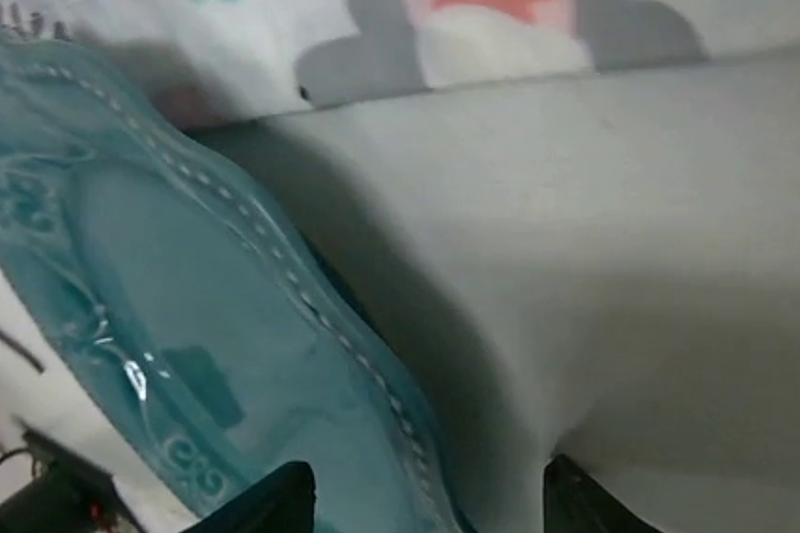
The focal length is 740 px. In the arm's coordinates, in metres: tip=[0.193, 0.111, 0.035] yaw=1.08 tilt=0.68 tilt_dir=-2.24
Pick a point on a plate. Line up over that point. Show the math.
Plate: pixel (157, 266)
Spot straight below the gripper: (430, 467)
Offset right in the picture ~ -0.098 m
Offset up in the picture ~ 0.005 m
Picture right, in the arm's axes = (cos(yaw), sin(yaw)) = (cos(1.08), sin(1.08)) = (0.471, 0.882)
Picture up, in the arm's axes = (-sin(yaw), cos(yaw)) = (-0.882, 0.471)
Move = offset right * picture right + offset up * picture up = -0.098 * (0.471, 0.882) + 0.005 * (-0.882, 0.471) = (-0.051, -0.084) m
Goal = tip + move = (0.193, 0.111) + (-0.051, -0.084) = (0.142, 0.027) m
Length of the move = sqrt((-0.051)**2 + (-0.084)**2) = 0.098 m
Lined up already (within 0.02 m)? 0.098 >= 0.02, so no
